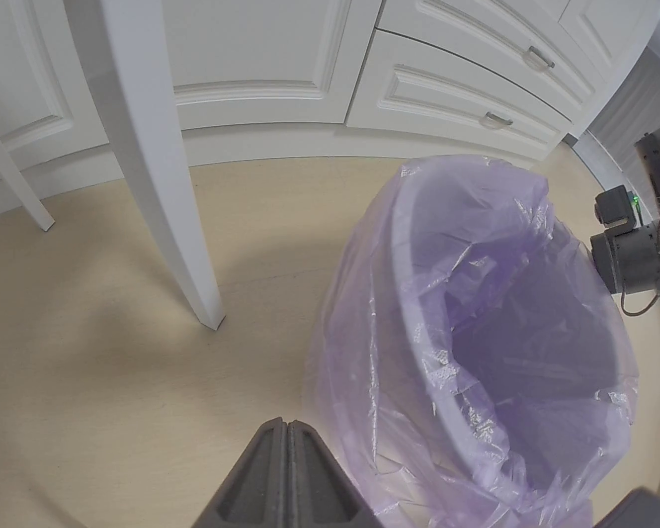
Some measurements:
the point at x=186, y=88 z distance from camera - 30.2 centimetres
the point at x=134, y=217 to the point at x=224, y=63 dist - 27.4 centimetres
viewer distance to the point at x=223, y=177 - 43.5 centimetres
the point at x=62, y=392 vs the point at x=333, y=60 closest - the point at x=62, y=392
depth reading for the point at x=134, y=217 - 34.5 centimetres
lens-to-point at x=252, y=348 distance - 29.6 centimetres
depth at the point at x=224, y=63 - 29.6 centimetres
